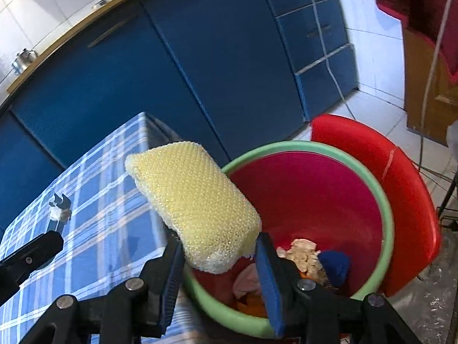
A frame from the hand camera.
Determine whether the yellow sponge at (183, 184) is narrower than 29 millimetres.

No

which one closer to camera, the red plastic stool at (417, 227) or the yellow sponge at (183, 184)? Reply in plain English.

The closer one is the yellow sponge.

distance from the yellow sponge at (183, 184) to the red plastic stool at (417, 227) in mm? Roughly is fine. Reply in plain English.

They're about 251 millimetres apart.

